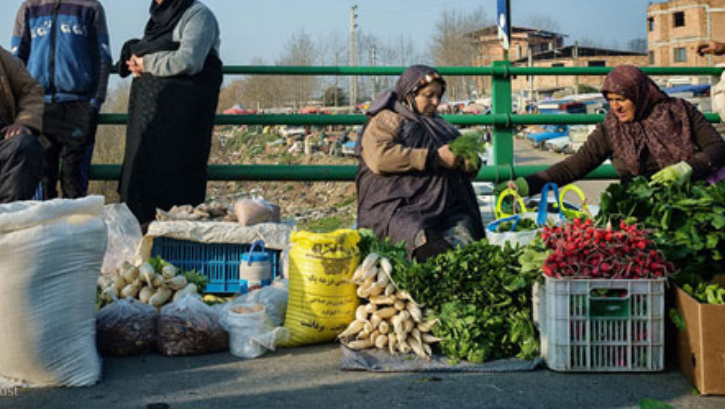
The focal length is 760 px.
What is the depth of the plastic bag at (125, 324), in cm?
349.6
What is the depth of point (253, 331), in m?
3.516
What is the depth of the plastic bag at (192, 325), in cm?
349.6
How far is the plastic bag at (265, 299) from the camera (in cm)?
378.5
